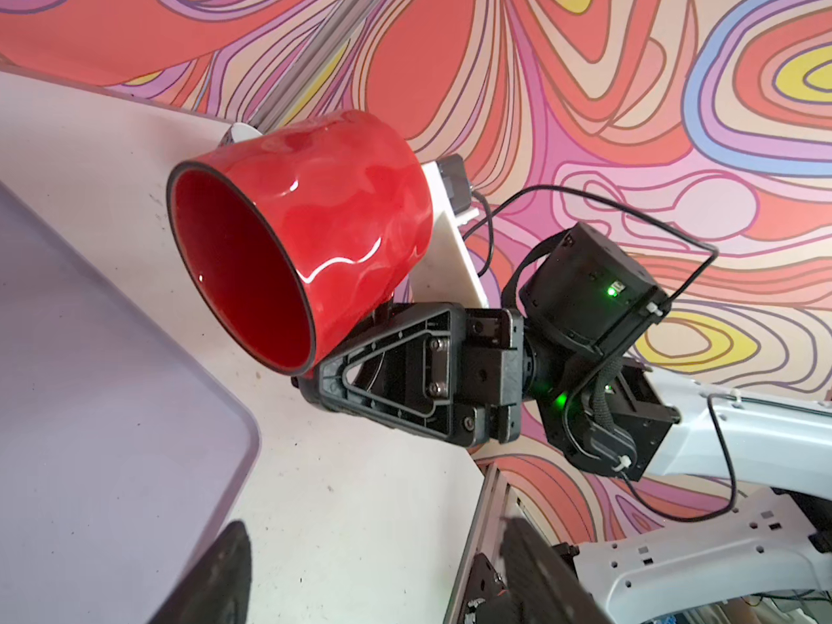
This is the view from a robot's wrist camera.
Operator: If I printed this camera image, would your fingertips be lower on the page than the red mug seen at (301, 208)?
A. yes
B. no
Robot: A. yes
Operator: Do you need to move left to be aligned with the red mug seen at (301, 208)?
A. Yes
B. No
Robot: A. Yes
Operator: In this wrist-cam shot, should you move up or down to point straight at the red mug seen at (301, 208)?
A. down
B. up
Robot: B. up
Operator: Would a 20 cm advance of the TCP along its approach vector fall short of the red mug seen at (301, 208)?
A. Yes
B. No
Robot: B. No
